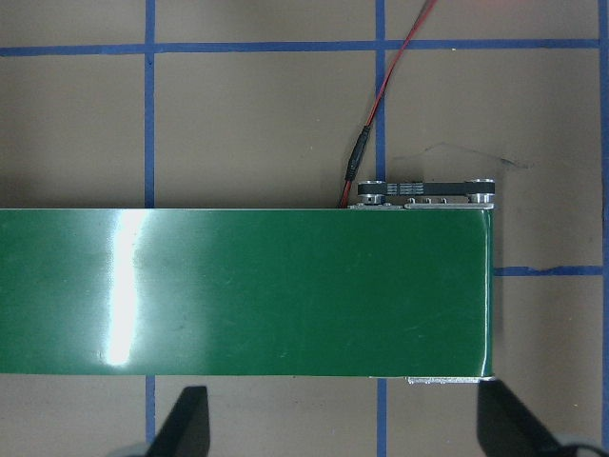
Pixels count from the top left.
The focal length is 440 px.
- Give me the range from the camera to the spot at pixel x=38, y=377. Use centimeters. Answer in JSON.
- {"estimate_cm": 46.4}
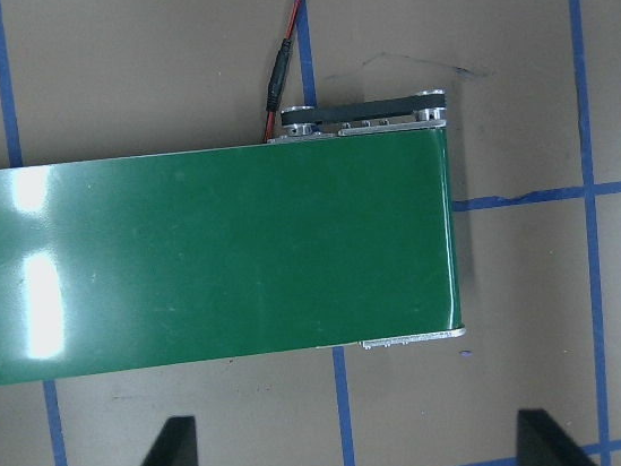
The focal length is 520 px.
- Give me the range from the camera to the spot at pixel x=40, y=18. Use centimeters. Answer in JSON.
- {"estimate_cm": 41.5}
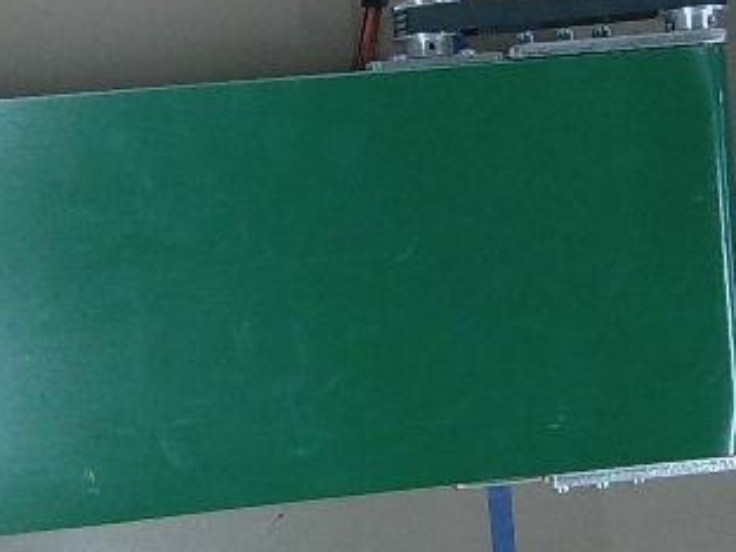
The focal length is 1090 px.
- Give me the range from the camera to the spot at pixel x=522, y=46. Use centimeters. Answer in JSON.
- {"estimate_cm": 38.0}
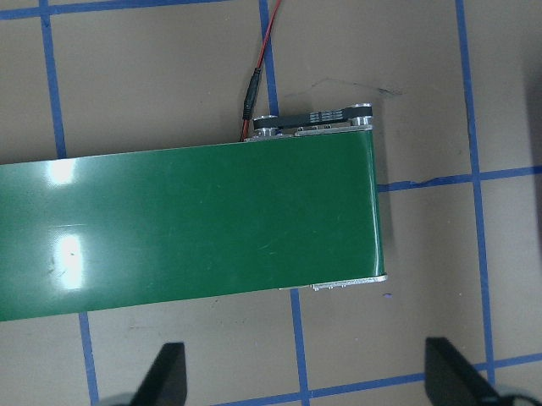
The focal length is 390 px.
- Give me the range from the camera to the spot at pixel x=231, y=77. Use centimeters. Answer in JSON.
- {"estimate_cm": 44.9}
